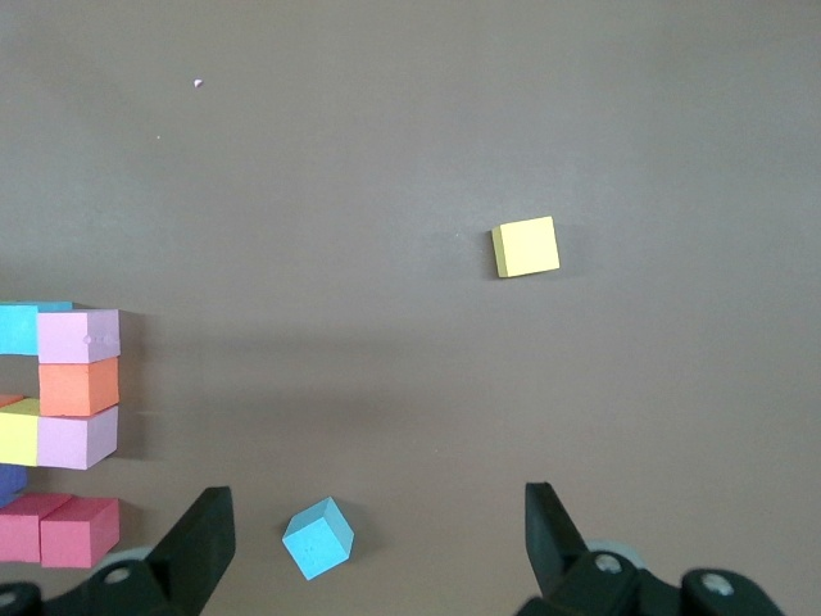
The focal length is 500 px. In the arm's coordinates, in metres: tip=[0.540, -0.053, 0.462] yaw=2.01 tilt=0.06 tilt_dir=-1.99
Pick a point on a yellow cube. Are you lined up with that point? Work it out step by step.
Yellow cube: pixel (526, 249)
Where the gripper would land: (415, 330)
Error right in the picture ≈ 0.127 m
Error up in the picture ≈ 0.095 m
Picture right, in the arm's axes = (cos(yaw), sin(yaw)) = (cos(2.01), sin(2.01)) = (-0.425, 0.905)
Picture up, in the arm's axes = (-sin(yaw), cos(yaw)) = (-0.905, -0.425)
Move = error right · picture right + error up · picture up = 0.127 · (-0.425, 0.905) + 0.095 · (-0.905, -0.425) = (-0.140, 0.075) m
Goal = tip + move = (0.540, -0.053) + (-0.140, 0.075) = (0.400, 0.022) m
Distance to move = √((-0.140)² + 0.075²) = 0.159 m
Lined up (within 0.02 m)? 0.159 ≥ 0.02, so no
